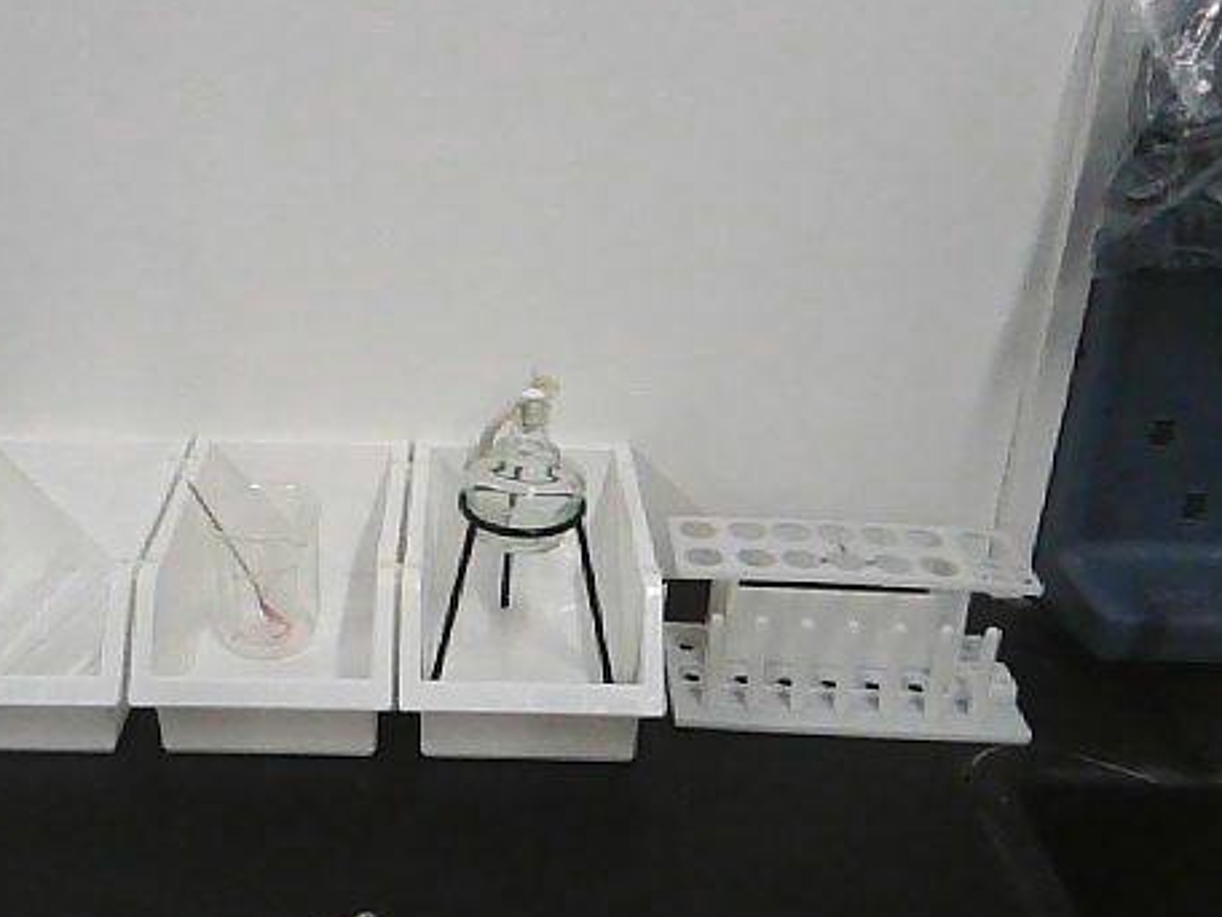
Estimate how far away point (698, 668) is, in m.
0.87
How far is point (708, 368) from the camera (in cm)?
91.4
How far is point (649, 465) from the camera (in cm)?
94.6
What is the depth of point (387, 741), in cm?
80.3
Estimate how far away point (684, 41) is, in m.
0.83
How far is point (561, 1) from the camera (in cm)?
82.2
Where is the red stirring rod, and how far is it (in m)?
(277, 615), 0.923 m
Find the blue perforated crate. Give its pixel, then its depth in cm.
(1164, 537), 93.3 cm
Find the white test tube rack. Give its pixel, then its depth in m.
(829, 626), 0.861 m
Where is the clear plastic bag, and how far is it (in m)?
(1204, 180), 0.760 m
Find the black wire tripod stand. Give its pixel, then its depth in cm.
(577, 526), 95.7 cm
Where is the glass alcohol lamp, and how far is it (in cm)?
(523, 475), 86.1 cm
